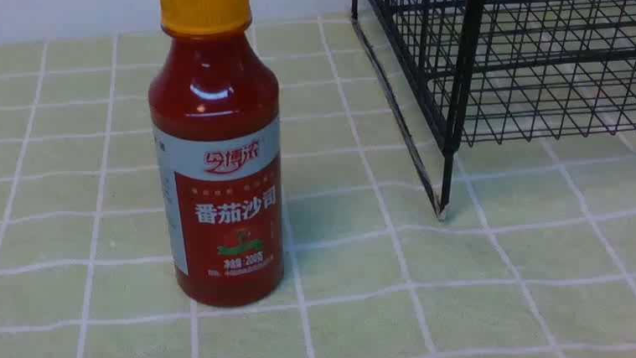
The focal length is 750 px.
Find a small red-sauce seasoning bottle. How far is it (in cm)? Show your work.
Location: (212, 94)
Edges: (155, 139), (279, 135)
Apparent size = √((279 - 155)² + (139 - 135)²) = 124 px
Actual size ≈ 4.8 cm
Depth = focal length · actual size / apparent size = 750 · 4.8 / 124 = 29.0 cm
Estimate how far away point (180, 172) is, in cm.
29.1
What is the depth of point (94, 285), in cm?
35.3
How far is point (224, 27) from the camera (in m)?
0.260
